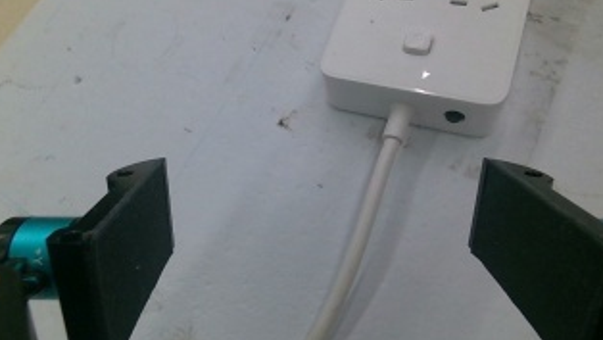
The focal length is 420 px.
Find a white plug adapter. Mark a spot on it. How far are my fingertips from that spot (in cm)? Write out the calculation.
Where the fingertips would meet: pixel (319, 206), depth ≈ 11.4 cm
White plug adapter: pixel (421, 50), depth ≈ 19.4 cm
Ahead = object depth − fingertip depth = 19.4 − 11.4 = 8.0 cm
Right of the fingertips ≈ 5.4 cm
Down from the fingertips ≈ -6.7 cm
Straight-line distance = √(ahead² + right² + down²) = √(8.0² + 5.4² + (-6.7)²) = 11.7 cm
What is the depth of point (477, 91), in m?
0.181
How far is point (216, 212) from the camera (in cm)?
22.0
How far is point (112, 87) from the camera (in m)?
0.274
